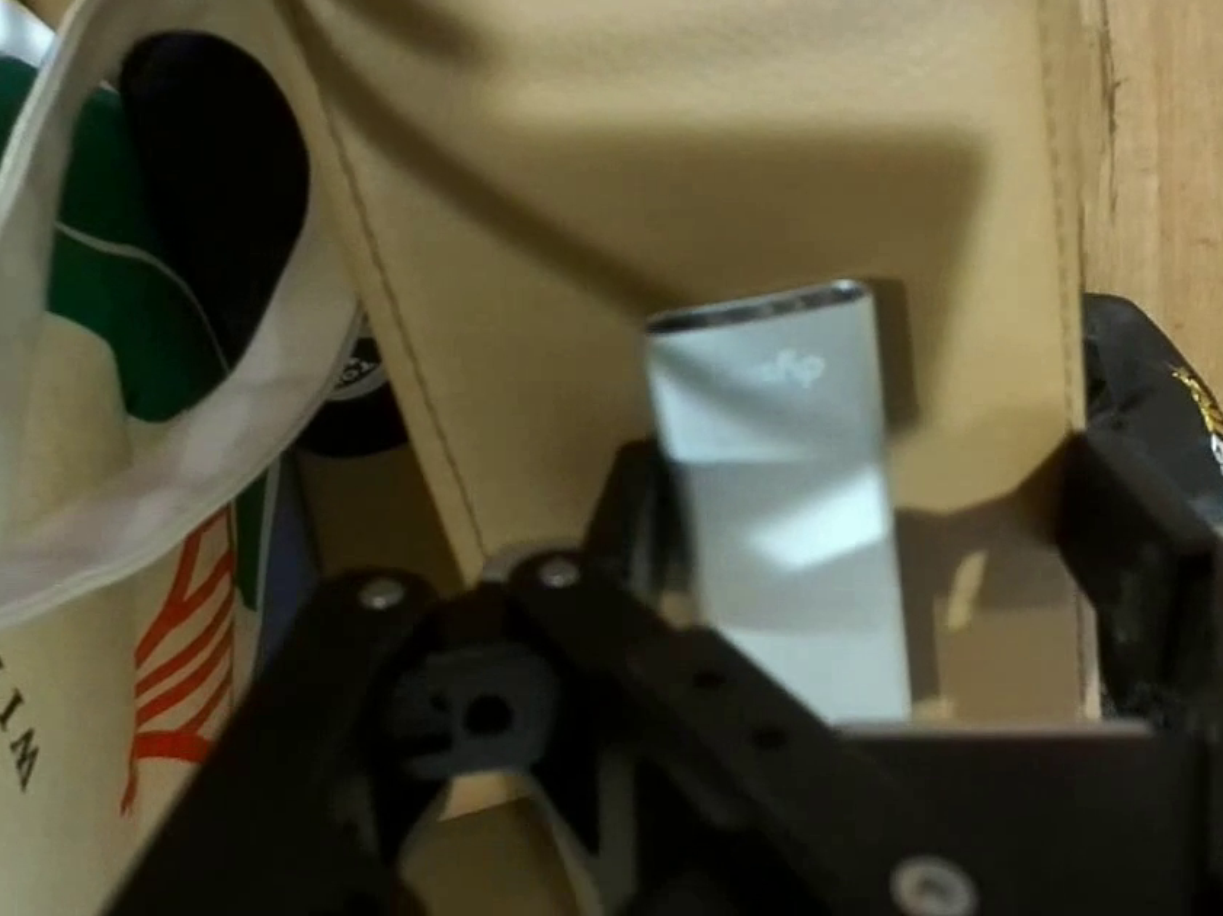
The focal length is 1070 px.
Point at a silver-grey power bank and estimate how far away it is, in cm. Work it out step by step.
Location: (780, 438)
Opposite edges: (683, 517), (888, 499)
Apparent size = √((888 − 683)² + (517 − 499)²) = 206 px
Actual size ≈ 3.0 cm
Depth = focal length × actual size / apparent size = 1070 × 3.0 / 206 = 15.6 cm
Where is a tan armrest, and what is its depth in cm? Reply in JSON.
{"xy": [669, 28], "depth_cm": 13.2}
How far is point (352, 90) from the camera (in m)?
0.133
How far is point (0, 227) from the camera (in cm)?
14.5
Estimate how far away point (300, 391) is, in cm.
20.3
